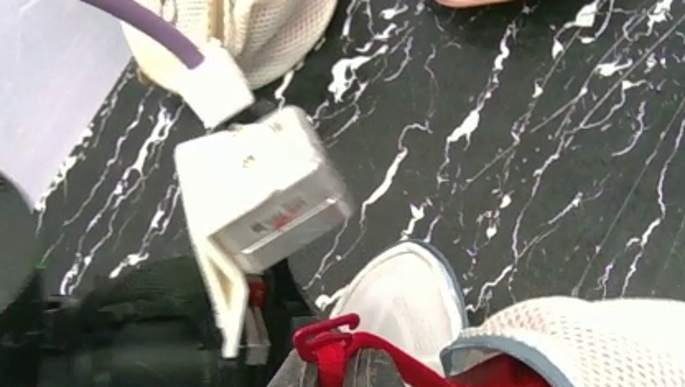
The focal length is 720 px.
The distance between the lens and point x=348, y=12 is 61.1 centimeters.
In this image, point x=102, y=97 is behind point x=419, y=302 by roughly 28.7 centimeters.
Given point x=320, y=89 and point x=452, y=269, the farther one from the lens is point x=320, y=89.
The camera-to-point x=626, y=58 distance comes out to 46.5 centimeters.
